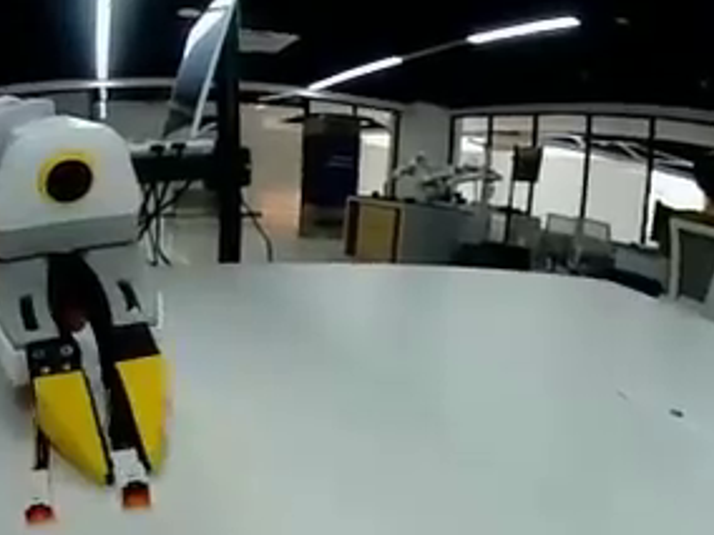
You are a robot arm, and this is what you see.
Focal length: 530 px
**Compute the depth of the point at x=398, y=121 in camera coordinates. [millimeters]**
Roughly 6459 mm.

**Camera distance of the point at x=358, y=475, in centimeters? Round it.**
It's 20 cm away.

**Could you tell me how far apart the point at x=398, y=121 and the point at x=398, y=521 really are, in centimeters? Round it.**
About 660 cm.

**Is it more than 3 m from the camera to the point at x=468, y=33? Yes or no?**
Yes.

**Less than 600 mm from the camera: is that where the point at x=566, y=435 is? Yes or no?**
Yes.

